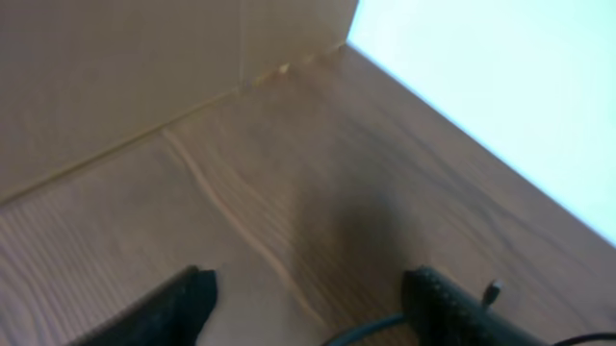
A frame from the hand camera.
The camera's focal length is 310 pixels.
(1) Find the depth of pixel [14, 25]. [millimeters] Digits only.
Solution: 217
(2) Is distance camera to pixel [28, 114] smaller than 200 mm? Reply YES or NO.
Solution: NO
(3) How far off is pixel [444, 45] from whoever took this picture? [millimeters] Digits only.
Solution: 429
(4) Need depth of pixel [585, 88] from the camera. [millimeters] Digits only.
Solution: 343
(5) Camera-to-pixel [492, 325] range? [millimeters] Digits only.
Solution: 64
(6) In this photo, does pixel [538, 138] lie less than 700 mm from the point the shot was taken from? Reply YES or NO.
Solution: YES
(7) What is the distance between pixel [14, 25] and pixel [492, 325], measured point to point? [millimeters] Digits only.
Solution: 318
